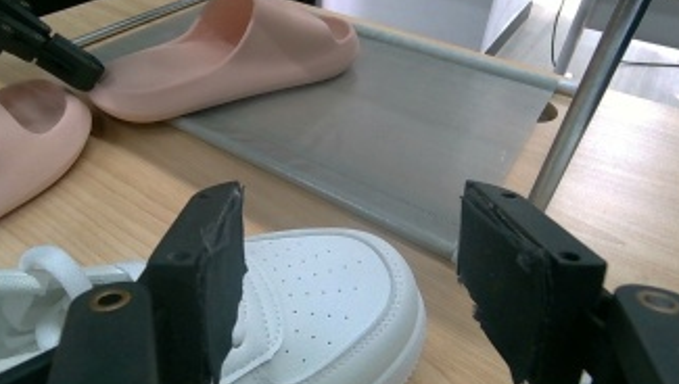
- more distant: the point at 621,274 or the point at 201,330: The point at 621,274.
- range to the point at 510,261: 82mm.
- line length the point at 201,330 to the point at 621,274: 286mm.
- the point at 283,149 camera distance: 353mm.
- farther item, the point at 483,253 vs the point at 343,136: The point at 343,136.
